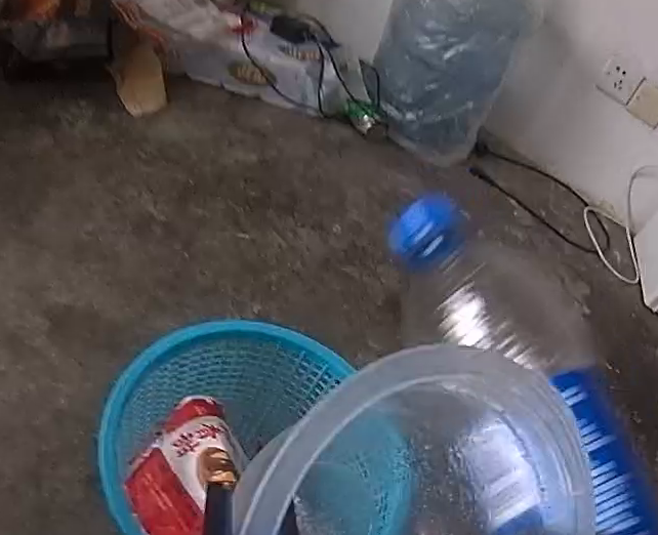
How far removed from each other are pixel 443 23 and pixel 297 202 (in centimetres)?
44.8

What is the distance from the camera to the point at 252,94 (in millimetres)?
1182

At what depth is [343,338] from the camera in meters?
0.88

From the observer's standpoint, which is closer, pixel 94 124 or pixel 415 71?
pixel 94 124

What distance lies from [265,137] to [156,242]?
350mm

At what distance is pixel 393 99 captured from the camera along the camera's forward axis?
4.066ft

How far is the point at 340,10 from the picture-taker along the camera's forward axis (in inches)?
54.50

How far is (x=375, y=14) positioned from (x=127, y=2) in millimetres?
572

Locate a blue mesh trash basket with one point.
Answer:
(175, 381)

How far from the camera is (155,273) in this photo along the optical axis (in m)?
0.83

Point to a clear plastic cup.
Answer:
(442, 515)

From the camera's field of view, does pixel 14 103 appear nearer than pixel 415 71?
Yes

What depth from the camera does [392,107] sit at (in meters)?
1.25

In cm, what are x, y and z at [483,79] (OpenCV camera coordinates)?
(30.8, -37.3, 118.3)

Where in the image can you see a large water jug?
[453, 53]

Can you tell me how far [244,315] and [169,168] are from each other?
0.965ft

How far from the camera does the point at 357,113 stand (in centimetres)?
121.7

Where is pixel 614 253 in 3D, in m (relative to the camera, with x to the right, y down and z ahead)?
(0.670, -0.050, 1.374)

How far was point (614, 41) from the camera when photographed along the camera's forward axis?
123.9 centimetres

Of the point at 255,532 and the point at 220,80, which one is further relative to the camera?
the point at 220,80
